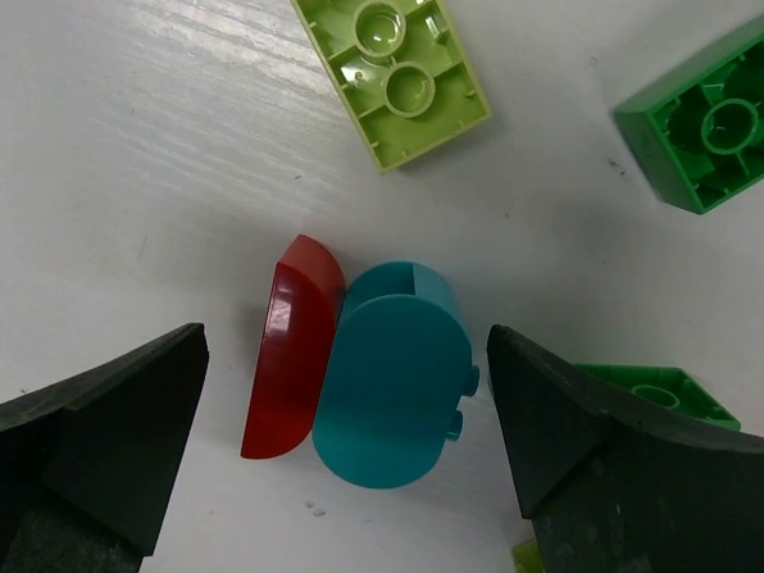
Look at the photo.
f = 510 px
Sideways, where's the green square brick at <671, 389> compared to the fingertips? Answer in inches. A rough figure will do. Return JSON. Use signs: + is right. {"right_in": 4}
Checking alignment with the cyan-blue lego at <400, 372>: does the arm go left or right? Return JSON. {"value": "right"}
